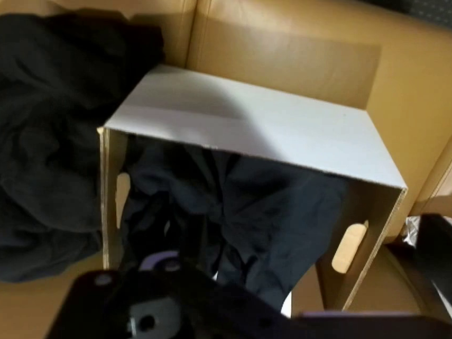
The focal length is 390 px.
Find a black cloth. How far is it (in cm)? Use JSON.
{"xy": [268, 202], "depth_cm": 53.1}
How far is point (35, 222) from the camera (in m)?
0.588
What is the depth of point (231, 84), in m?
0.704
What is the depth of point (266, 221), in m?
0.535
